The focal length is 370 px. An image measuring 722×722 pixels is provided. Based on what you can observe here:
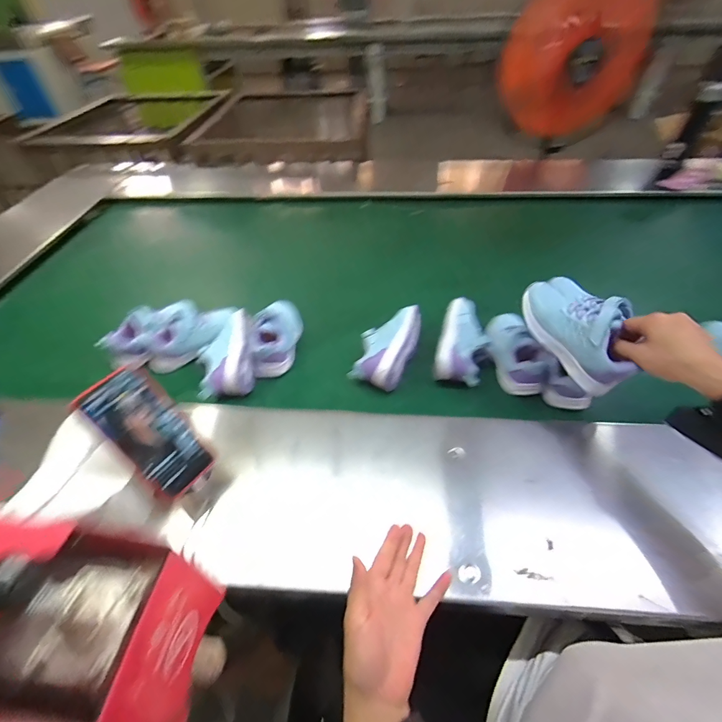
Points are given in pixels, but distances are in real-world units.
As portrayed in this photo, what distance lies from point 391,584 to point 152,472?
0.991 ft

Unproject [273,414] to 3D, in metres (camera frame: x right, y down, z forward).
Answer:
(-0.127, 0.078, 0.541)

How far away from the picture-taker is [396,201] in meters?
1.23

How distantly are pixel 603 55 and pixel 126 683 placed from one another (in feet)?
4.95

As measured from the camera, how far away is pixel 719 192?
1022mm

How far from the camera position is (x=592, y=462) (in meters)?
0.55

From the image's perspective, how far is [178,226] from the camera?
43.57 inches

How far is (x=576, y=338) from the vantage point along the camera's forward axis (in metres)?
0.48

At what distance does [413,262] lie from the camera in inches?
48.55

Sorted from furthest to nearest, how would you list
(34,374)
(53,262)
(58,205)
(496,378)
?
(58,205), (53,262), (34,374), (496,378)

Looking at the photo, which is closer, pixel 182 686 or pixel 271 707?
pixel 182 686

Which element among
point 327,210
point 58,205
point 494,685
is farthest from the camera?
point 58,205

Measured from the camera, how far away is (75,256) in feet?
3.12

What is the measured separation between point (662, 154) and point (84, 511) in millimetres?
1567

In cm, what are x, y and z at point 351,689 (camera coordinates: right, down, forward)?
(-0.8, 28.5, 32.3)

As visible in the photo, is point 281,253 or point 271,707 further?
point 281,253

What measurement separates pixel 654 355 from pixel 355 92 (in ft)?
5.10

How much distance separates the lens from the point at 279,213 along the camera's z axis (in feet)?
3.82

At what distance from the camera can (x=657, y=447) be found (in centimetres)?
51.9

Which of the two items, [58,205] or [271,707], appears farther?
[58,205]

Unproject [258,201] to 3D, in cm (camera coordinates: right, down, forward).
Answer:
(-31.4, -48.7, 114.1)

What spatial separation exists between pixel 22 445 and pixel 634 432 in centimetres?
91.9

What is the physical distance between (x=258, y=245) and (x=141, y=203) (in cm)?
33.2
